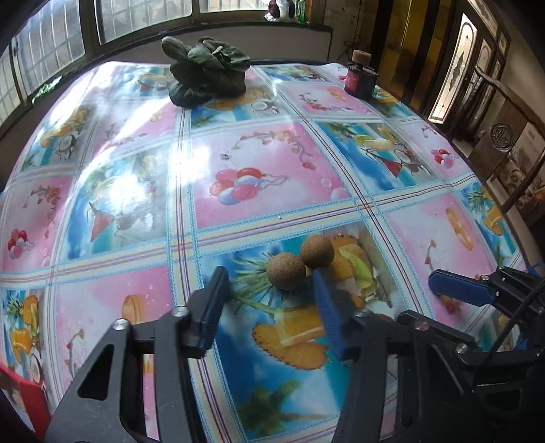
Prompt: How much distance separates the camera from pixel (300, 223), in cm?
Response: 15.2 cm

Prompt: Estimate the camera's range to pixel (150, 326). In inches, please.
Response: 2.7 in

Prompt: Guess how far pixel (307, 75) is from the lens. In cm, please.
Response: 36.3 cm

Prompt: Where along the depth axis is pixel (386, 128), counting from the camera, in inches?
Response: 9.8 in

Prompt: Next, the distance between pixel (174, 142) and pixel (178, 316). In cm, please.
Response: 19.5 cm

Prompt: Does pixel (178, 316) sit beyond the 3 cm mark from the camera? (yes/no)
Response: yes

